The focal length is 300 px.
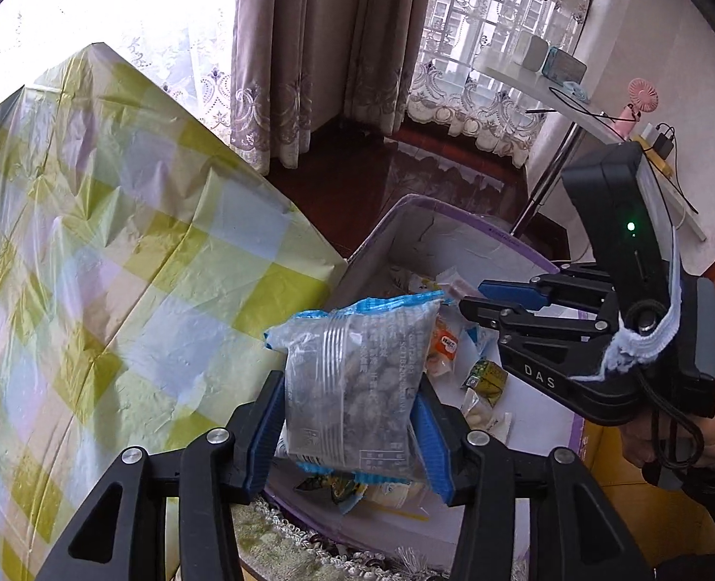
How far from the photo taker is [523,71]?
515mm

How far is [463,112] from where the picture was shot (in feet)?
4.191

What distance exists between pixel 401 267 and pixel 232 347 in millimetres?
269

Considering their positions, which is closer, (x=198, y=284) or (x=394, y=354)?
(x=394, y=354)

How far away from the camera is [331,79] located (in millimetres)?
1158

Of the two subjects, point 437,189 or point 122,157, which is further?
point 437,189

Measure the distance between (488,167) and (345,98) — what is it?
0.851 metres

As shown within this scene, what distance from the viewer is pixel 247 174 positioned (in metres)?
0.203

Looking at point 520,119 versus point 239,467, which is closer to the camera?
point 239,467

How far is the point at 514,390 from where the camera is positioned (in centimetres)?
32.3

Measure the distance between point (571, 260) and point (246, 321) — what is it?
1.321m

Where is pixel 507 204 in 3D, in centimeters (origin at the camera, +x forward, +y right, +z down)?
(145.3, 80.4, -46.4)

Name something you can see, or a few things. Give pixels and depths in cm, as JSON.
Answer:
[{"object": "yellow-green checked cloth", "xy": [105, 255], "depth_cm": 18.4}]

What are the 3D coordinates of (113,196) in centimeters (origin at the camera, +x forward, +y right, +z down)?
(19.2, -21.1, -8.5)

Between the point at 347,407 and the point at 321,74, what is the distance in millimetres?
1387

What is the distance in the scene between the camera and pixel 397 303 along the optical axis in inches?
4.57

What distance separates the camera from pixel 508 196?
1.504 m

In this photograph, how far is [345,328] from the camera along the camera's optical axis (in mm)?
101
